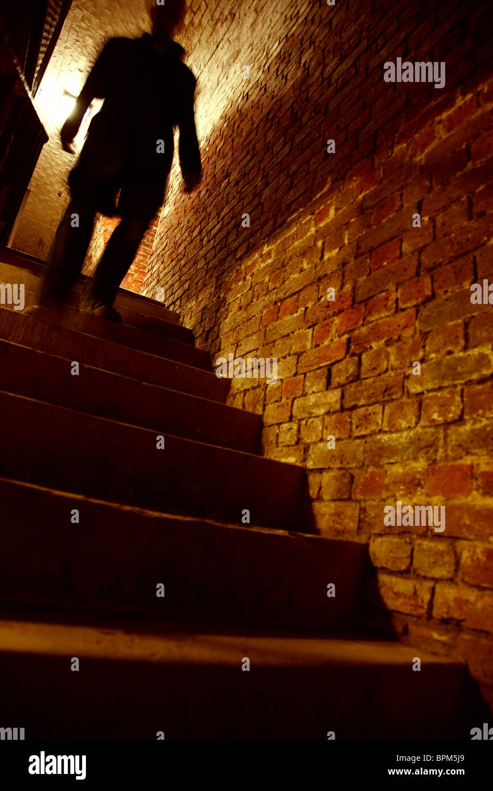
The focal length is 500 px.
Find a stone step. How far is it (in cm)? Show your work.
Location: (127, 336)
Edge pixels: (2, 306), (210, 360)
Size in the image = √((210 − 2)² + (360 − 306)²) = 215 px
True size ≈ 106.4 cm
Distance = focal length × true size ÷ size in the image = 500 × 106.4 ÷ 215 = 247.4 cm
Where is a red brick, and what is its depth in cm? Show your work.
Location: (403, 594)
Edge pixels: (377, 588), (430, 600)
Size in the image = √((430 − 377)² + (600 − 588)²) = 54 px
True size ≈ 15.3 cm
Distance = focal length × true size ÷ size in the image = 500 × 15.3 ÷ 54 = 141.7 cm
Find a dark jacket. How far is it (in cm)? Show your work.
Location: (137, 127)
Edge pixels: (118, 213), (150, 36)
Size in the image = √((150 − 118)² + (213 − 36)²) = 180 px
True size ≈ 84.2 cm
Distance = focal length × true size ÷ size in the image = 500 × 84.2 ÷ 180 = 233.9 cm
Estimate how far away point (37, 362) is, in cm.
174.2
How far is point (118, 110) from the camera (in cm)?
230.0
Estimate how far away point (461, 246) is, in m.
1.56
